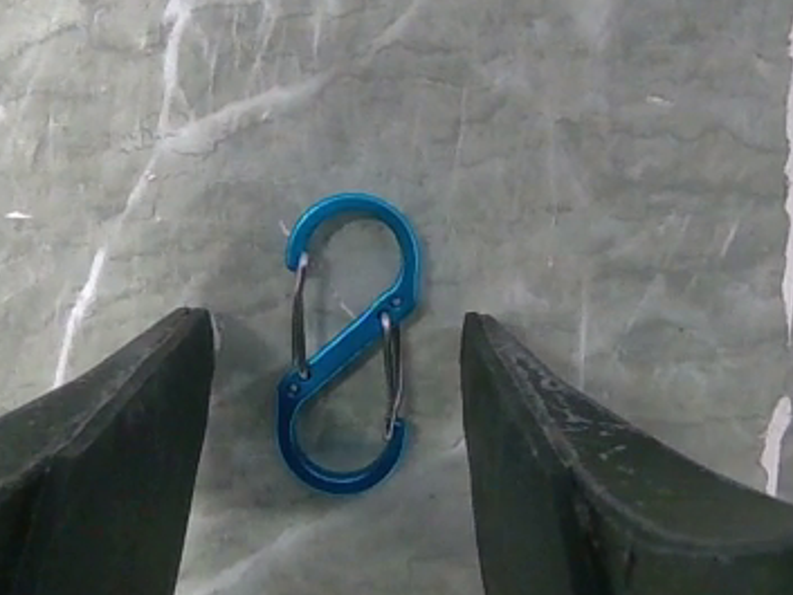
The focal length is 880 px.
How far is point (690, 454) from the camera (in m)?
0.15
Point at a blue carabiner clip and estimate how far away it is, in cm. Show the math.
Position in the image: (315, 376)
Edges: (338, 495), (357, 194)
Span in the image = √((357 - 338)² + (495 - 194)²) = 302 px
Real span ≈ 5.2 cm
Depth = focal length · real span / span in the image = 880 · 5.2 / 302 = 15.2 cm
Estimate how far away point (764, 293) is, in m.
0.15
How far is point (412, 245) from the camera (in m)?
0.15
